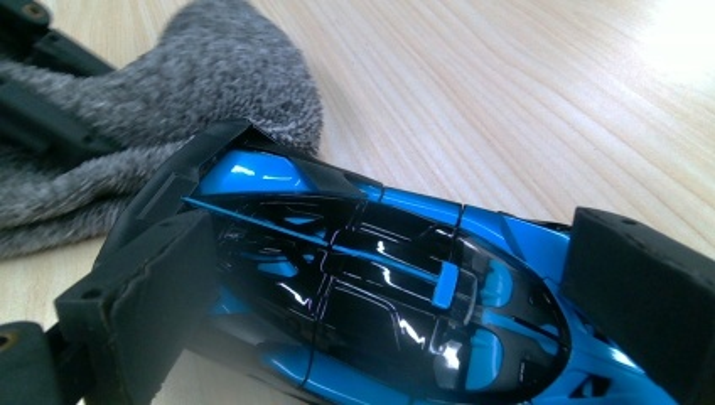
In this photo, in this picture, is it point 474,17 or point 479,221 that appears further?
point 474,17

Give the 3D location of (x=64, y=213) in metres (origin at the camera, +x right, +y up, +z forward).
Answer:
(-0.105, -0.004, 0.130)

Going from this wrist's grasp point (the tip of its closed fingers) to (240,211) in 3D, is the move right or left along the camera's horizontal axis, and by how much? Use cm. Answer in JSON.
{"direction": "left", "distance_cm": 3.8}

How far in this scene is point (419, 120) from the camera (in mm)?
163

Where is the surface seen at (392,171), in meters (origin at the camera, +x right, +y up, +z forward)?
(0.014, 0.012, 0.148)

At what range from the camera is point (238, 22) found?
0.143m

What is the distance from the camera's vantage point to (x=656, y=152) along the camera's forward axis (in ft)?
0.480

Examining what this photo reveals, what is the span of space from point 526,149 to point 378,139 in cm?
6.1

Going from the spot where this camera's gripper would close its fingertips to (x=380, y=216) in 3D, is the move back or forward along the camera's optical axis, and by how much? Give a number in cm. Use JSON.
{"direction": "back", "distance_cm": 2.5}

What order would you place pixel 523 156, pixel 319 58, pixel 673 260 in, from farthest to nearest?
1. pixel 319 58
2. pixel 523 156
3. pixel 673 260

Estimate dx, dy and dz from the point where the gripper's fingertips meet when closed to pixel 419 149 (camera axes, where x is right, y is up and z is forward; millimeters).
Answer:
(17, 28, 41)

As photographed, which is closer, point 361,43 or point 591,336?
point 591,336

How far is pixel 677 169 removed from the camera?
141 mm

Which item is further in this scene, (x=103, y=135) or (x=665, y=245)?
(x=103, y=135)

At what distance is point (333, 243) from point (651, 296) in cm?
6.0

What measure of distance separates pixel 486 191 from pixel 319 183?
7.3 centimetres

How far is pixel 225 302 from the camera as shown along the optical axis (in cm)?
8.1

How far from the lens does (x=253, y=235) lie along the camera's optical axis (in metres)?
0.087

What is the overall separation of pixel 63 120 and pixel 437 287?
127 mm

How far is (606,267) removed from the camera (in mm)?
73

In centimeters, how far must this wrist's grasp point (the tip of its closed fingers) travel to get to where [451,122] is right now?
7.2

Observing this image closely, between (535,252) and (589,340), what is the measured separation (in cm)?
2.1

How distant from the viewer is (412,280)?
0.076m

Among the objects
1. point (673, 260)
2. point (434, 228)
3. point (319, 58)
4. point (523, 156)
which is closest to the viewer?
point (673, 260)

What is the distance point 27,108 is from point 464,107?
16.0cm

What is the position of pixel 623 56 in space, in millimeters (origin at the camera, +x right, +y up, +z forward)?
(132, 72, 181)

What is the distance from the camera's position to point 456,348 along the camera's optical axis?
72 mm
